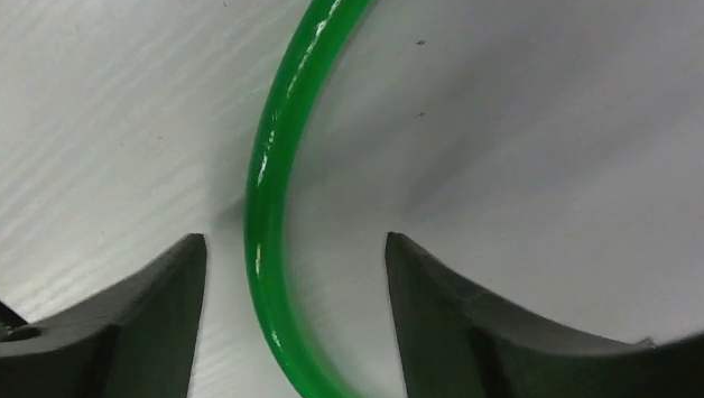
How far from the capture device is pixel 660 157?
0.16m

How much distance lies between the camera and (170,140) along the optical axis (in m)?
0.14

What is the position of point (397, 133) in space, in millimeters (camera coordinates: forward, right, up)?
(147, 13, 19)

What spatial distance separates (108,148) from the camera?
14.3 cm

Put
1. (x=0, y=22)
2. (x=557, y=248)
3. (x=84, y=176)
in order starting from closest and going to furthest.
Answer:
1. (x=0, y=22)
2. (x=84, y=176)
3. (x=557, y=248)

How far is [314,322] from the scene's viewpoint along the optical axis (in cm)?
17.9

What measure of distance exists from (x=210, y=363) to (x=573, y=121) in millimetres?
153

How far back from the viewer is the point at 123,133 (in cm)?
14.1

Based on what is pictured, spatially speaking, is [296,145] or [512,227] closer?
[296,145]

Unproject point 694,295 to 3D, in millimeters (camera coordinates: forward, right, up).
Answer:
(183, 119, -34)

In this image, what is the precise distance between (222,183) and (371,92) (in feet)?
0.18

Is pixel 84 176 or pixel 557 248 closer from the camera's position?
pixel 84 176

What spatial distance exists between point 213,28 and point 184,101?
23 millimetres

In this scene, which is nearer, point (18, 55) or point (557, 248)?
point (18, 55)

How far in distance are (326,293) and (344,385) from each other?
46 millimetres

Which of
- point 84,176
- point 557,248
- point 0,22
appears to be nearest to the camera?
point 0,22

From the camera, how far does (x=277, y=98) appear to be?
13.3cm

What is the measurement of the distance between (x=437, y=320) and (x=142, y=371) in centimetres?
5.6

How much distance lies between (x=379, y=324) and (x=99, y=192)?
108 millimetres

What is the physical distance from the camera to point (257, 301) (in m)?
0.16

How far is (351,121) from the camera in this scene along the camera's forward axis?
0.473 ft

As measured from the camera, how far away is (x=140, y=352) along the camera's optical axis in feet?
0.27

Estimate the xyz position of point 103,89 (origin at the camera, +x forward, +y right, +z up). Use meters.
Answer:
(0.134, -0.073, 0.032)
